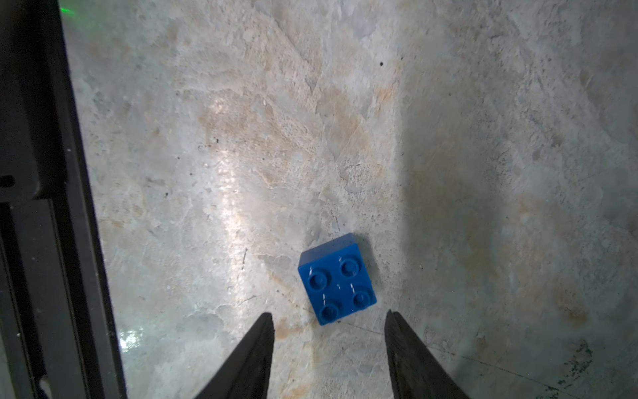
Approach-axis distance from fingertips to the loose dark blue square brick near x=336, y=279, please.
2.0 cm.
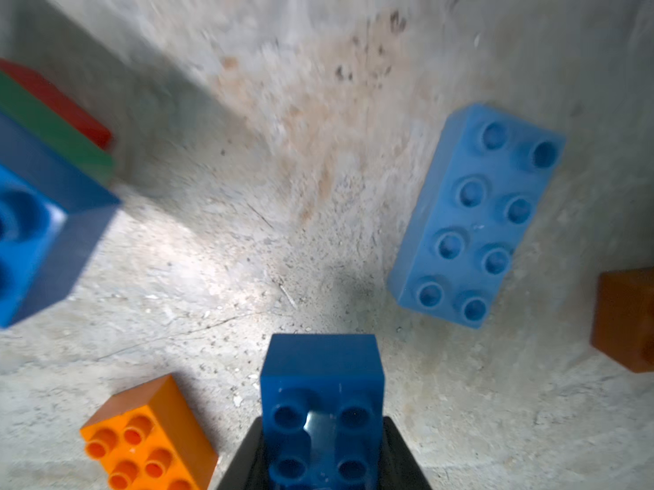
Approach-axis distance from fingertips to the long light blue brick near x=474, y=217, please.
3.2 cm.
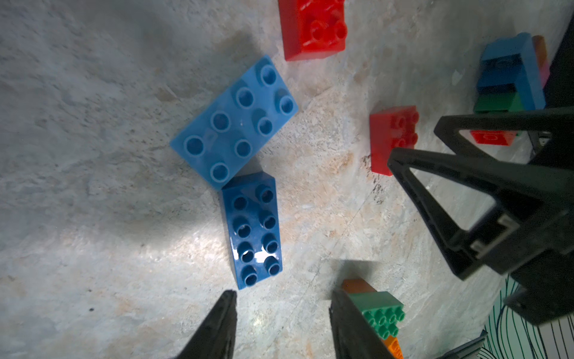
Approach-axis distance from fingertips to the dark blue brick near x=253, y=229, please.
3.4 cm.
